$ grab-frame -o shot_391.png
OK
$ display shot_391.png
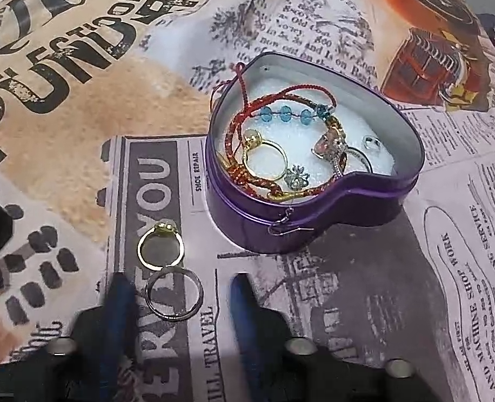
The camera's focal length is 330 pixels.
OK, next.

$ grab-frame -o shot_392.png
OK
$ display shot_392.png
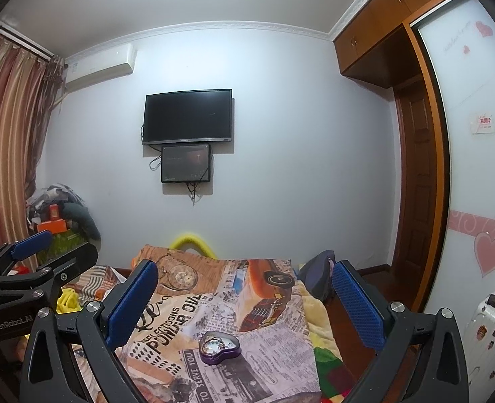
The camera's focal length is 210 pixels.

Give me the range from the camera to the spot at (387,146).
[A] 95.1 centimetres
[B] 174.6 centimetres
B
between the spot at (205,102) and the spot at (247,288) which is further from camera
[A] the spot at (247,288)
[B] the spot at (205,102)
B
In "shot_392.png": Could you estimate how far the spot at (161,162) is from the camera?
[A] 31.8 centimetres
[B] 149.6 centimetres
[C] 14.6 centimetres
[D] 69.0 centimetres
B
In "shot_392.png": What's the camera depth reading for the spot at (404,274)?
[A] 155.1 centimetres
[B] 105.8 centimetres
A
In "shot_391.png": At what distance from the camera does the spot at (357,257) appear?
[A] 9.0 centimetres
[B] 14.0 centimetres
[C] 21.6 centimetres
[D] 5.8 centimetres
B
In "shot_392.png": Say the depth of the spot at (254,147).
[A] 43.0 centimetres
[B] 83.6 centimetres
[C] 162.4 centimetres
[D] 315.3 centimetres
C
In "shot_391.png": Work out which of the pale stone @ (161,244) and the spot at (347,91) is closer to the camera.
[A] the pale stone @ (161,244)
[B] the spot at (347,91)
A
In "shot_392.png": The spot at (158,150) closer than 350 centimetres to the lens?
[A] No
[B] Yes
B
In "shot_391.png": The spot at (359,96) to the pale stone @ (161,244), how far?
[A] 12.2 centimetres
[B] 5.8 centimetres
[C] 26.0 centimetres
A
